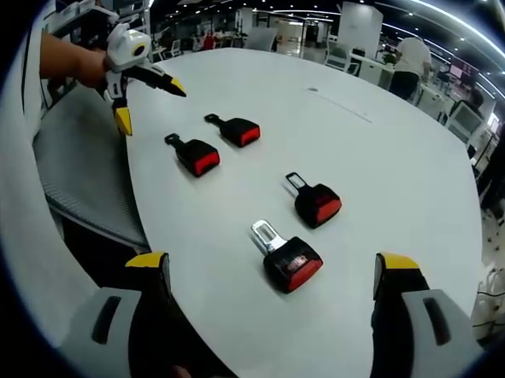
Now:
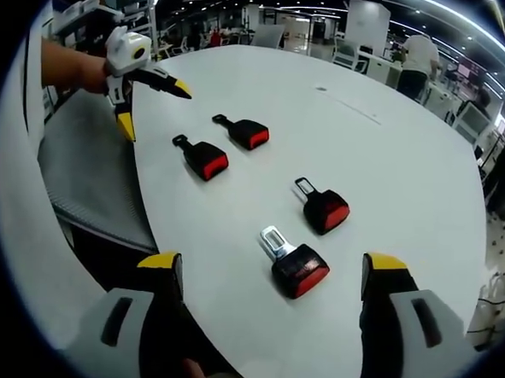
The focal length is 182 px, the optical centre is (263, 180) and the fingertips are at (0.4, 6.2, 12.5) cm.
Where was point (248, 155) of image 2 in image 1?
[239, 152]
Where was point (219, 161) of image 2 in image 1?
[210, 158]
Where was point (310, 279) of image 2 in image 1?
[303, 272]
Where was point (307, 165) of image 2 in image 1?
[298, 161]
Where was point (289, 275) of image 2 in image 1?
[282, 268]
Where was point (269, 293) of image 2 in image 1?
[261, 287]
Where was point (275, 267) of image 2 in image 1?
[267, 261]
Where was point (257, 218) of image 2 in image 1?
[248, 213]
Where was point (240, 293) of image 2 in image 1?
[231, 289]
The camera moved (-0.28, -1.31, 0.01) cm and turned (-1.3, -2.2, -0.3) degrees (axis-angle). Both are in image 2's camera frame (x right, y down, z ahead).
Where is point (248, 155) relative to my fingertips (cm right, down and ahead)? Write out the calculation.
Match in image 1: (239, 152)
Lens distortion: small
Corrected for the turn = (239, 152) rotated by (1.3, 2.2, 0.3) degrees = (246, 148)
Disparity in y = 148 - 155 = -7 px, too small to triangulate
Depth: about 32.4 cm
Right of the camera = (x - centre x) * depth / focal length = (248 - 263) * 32.4 / 182 = -2.7 cm
Down from the camera = (y - centre y) * depth / focal length = (155 - 180) * 32.4 / 182 = -4.5 cm
From the fingertips = (right, down, depth) - fingertips = (-2.7, -4.5, 32.4) - (0.4, 6.2, 12.5) = (-3.1, -10.7, 19.9) cm
Between the fingers? no
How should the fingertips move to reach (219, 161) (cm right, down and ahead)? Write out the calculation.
Match in image 1: (210, 158)
Lens distortion: small
Corrected for the turn = (210, 158) rotated by (1.3, 2.2, 0.3) degrees = (217, 154)
Disparity in y = 154 - 161 = -7 px, too small to triangulate
Depth: about 27.6 cm
Right of the camera: about -6.9 cm
Down from the camera: about -2.9 cm
From the fingertips = (right, down, depth) - fingertips = (-6.9, -2.9, 27.6) - (0.4, 6.2, 12.5) = (-7.3, -9.1, 15.1) cm
Between the fingers? no
